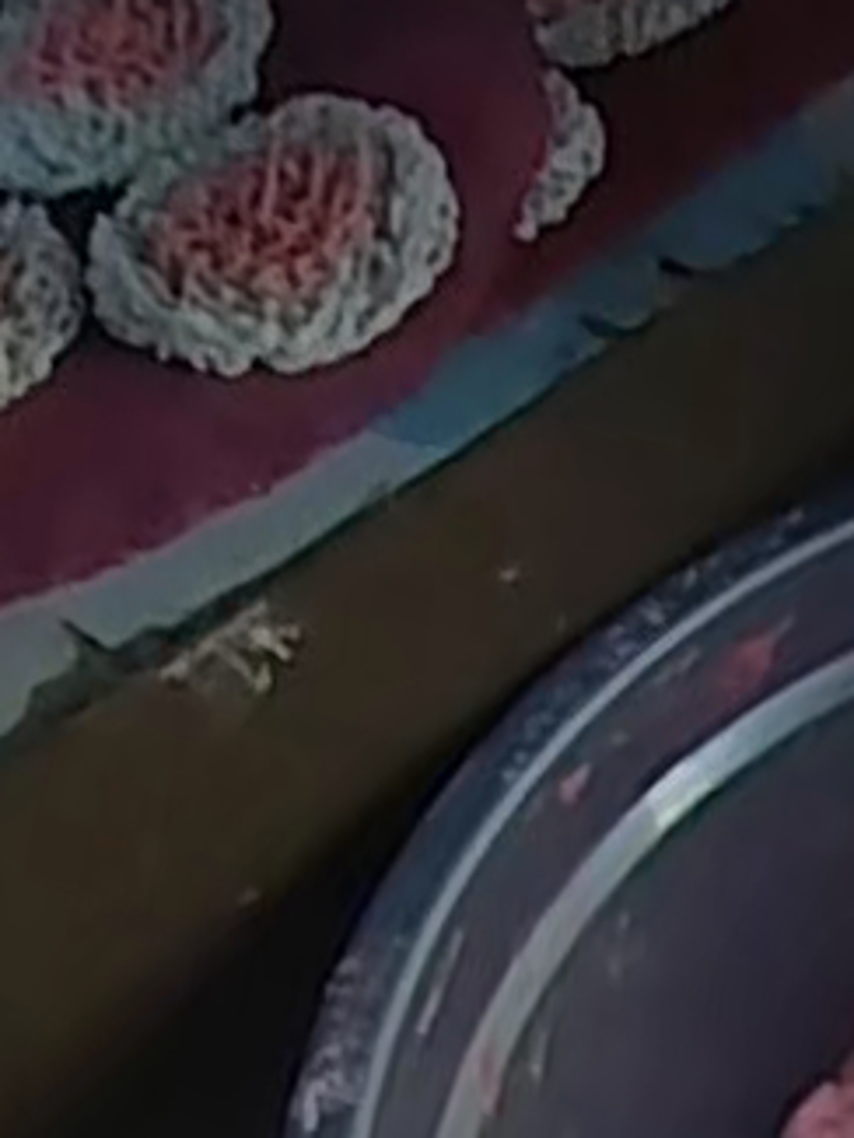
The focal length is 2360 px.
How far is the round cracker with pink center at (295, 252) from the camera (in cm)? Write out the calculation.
Edge pixels: (89, 236), (459, 233)
Physical size ≈ 8.0 cm
Apparent size = √((459 − 89)² + (236 − 233)²) = 370 px
Depth = focal length × physical size / apparent size = 2360 × 8.0 / 370 = 51.0 cm
